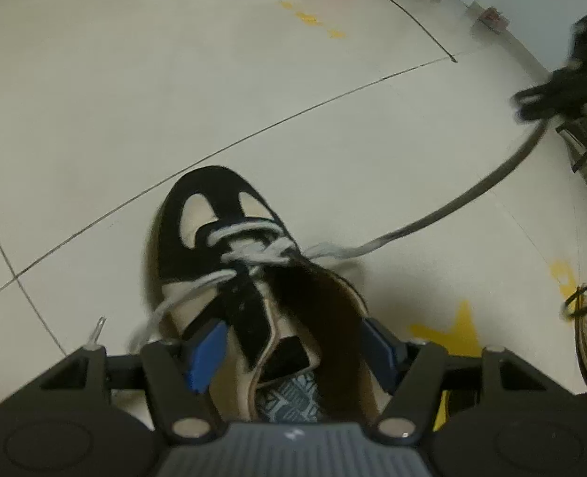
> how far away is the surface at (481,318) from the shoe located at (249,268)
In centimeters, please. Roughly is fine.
32 cm
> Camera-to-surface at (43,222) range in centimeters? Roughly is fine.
22 cm
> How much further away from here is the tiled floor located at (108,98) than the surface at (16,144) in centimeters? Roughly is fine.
7 cm
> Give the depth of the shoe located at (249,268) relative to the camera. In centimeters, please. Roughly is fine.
20 cm
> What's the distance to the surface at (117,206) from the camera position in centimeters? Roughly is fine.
26 cm
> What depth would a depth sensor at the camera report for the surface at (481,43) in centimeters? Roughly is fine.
151 cm
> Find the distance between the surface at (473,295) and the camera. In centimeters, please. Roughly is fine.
39 cm
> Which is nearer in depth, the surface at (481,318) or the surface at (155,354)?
the surface at (155,354)
